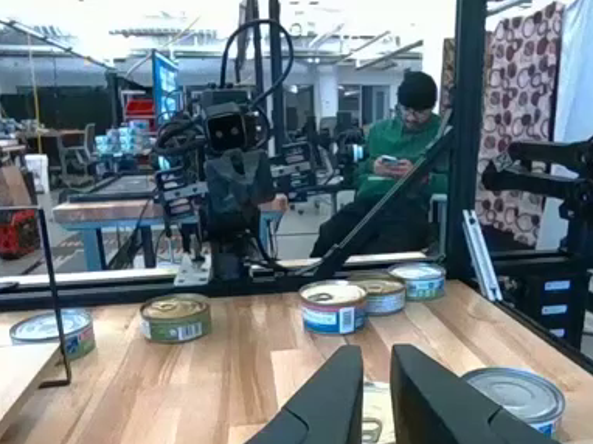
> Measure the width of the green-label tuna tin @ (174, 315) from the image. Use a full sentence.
A grasp on the green-label tuna tin @ (174, 315) requires a jaw opening of about 78 mm.
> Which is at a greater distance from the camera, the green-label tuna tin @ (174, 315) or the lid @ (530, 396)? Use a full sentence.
Checking the green-label tuna tin @ (174, 315) against the lid @ (530, 396), the farther from the camera turns out to be the green-label tuna tin.
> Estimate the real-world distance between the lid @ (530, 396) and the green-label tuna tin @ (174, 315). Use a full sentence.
The green-label tuna tin @ (174, 315) lies at a distance from the lid @ (530, 396) of about 398 mm.
